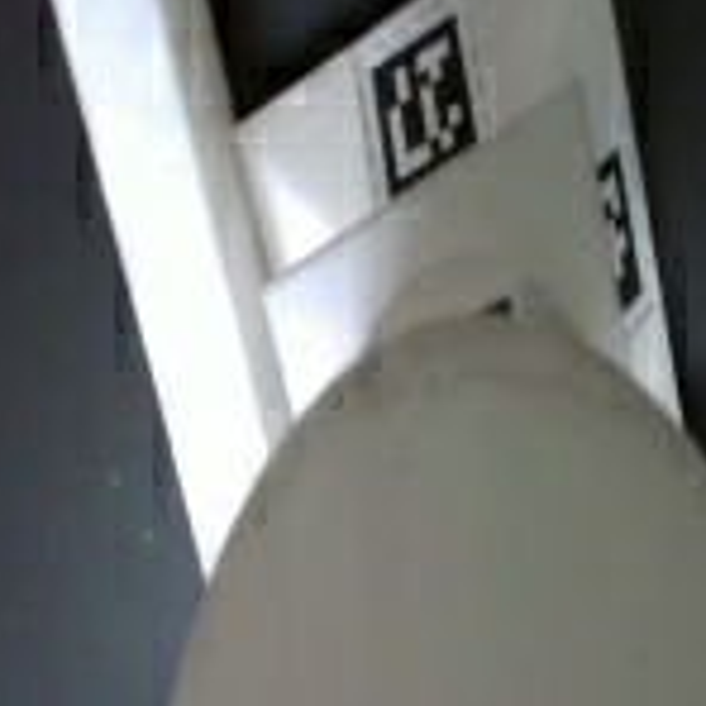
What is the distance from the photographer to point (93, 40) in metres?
0.16

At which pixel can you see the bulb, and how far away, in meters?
(484, 593), 0.058 meters

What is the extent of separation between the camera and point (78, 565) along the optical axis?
0.21 metres

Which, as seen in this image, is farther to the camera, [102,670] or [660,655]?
[102,670]

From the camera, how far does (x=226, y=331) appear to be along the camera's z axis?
166mm

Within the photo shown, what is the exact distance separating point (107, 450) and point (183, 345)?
0.05 meters

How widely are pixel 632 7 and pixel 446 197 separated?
76 millimetres

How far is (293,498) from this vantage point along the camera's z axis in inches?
2.51

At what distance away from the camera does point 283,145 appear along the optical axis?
0.18m

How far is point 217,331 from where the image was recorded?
0.17 m

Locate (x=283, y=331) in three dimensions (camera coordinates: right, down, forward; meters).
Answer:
(-0.012, -0.002, 0.128)

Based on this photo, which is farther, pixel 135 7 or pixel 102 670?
pixel 102 670

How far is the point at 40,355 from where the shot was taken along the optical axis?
0.21 metres

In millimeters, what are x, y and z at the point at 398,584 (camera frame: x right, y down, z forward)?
(4, 10, 60)

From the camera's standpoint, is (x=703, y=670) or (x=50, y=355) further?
(x=50, y=355)

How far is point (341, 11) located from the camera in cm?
18.0

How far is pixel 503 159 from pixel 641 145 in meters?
0.07

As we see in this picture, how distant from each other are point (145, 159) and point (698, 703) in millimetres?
133
